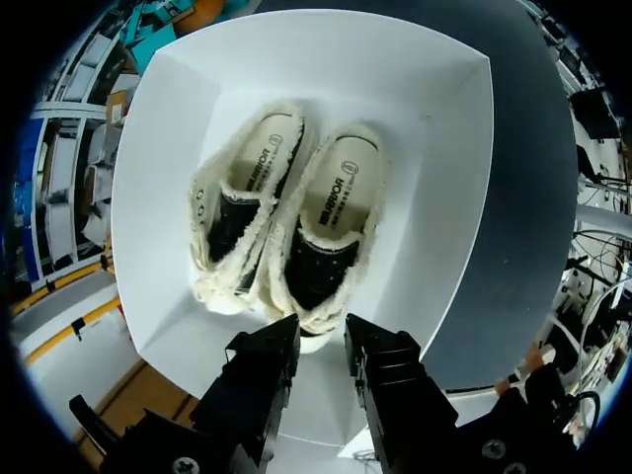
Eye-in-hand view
As far as I can tell, pixel (x=253, y=106) is 216mm from the camera.
Pixel (x=357, y=259) sits 141mm from the camera.
A straight line from pixel (x=253, y=106) to pixel (x=344, y=168) would be 156mm long.
Pixel (x=344, y=168) has a depth from the camera of 195mm.
